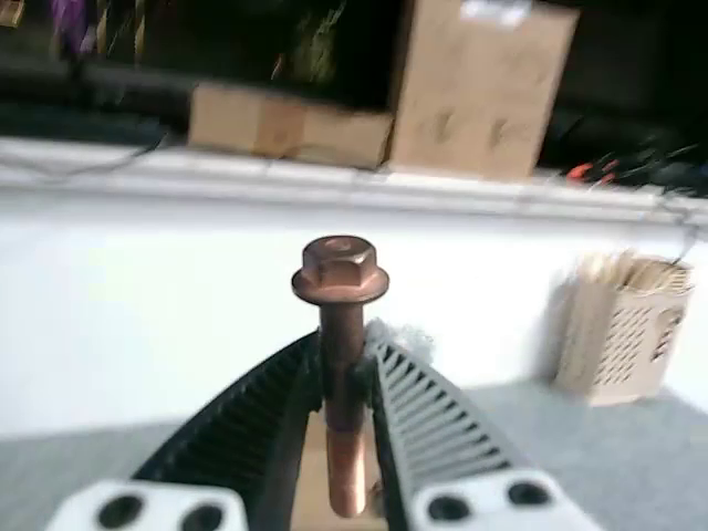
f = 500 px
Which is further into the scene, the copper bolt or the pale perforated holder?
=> The pale perforated holder
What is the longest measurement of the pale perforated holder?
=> 191 millimetres
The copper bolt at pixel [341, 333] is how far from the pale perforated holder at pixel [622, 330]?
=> 583 millimetres
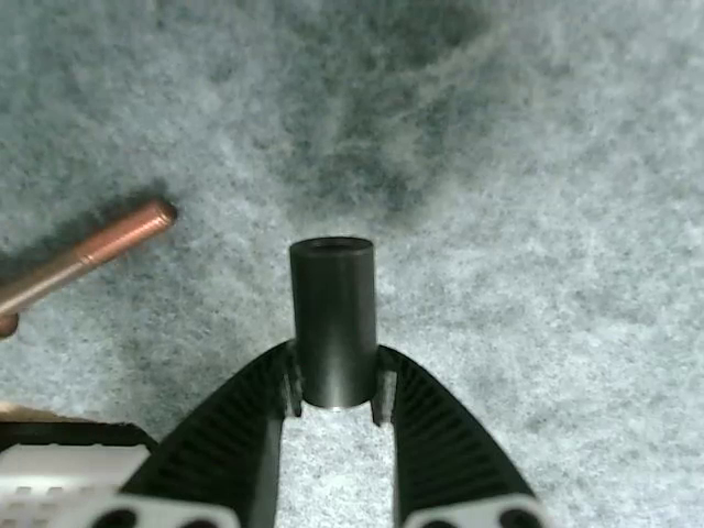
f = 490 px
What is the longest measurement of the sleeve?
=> 40 millimetres
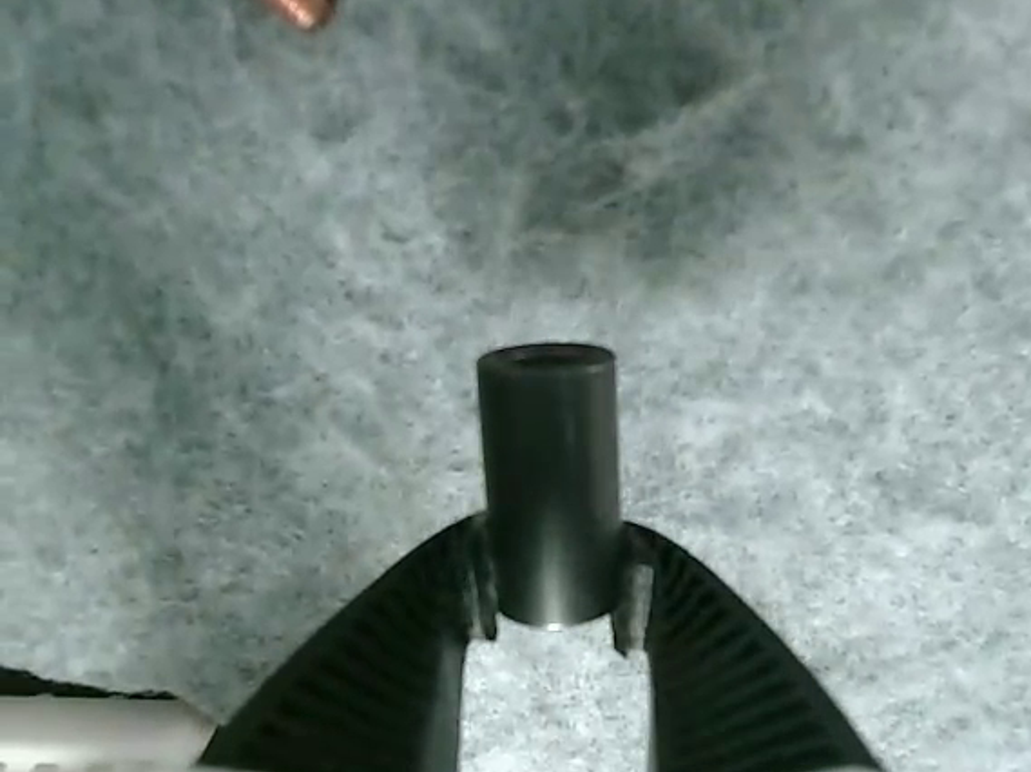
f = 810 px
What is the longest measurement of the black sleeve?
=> 40 millimetres
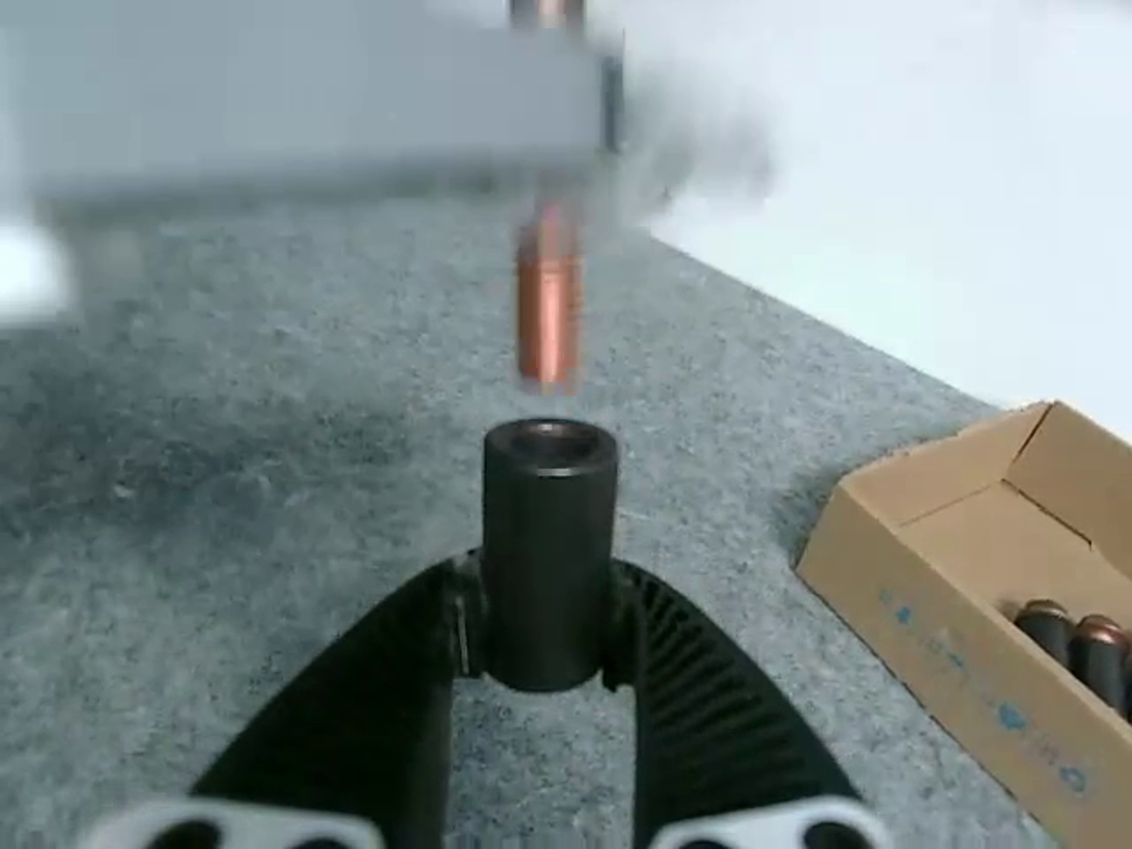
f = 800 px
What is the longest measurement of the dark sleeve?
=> 41 millimetres
